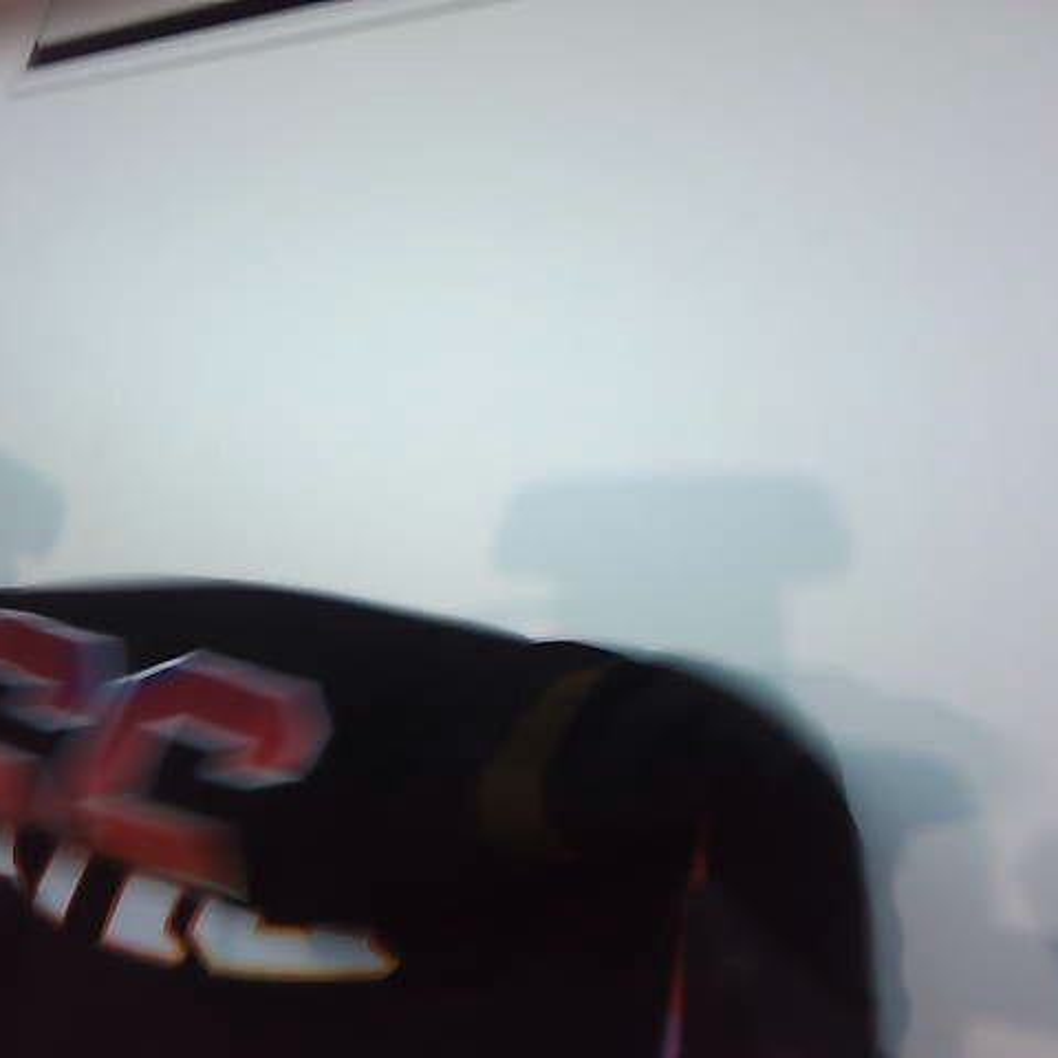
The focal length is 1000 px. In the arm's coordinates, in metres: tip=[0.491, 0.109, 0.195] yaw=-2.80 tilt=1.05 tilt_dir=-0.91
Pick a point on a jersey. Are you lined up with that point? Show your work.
Jersey: at (289, 838)
Where the gripper would land if lowered vertically: (768, 956)
Gap right in the picture ≈ -0.111 m
Gap up in the picture ≈ 0.026 m
Picture right, in the arm's axes = (cos(yaw), sin(yaw)) = (cos(-2.80), sin(-2.80)) = (-0.942, -0.335)
Picture up, in the arm's axes = (-sin(yaw), cos(yaw)) = (0.335, -0.942)
Move = gap right × picture right + gap up × picture up = -0.111 × (-0.942, -0.335) + 0.026 × (0.335, -0.942) = (0.113, 0.013) m
Target = tip + move = (0.491, 0.109) + (0.113, 0.013) = (0.604, 0.122) m
Length of the move = √(0.113² + 0.013²) = 0.114 m
Lined up (within 0.02 m)? 0.114 ≥ 0.02, so no
